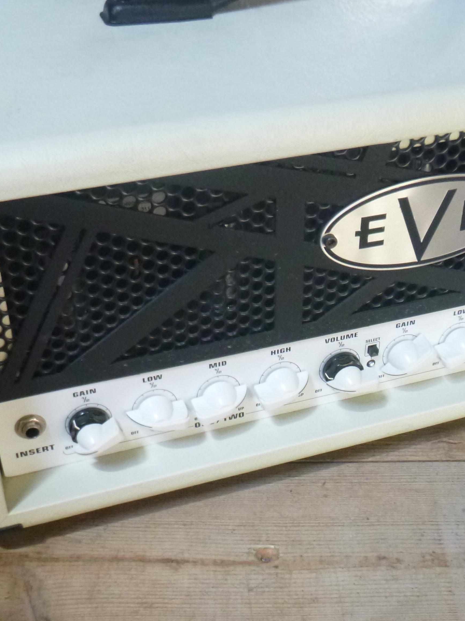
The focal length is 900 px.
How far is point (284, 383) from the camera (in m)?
0.525
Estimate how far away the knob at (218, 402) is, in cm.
52.3
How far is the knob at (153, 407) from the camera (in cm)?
51.2
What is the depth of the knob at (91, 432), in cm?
50.3
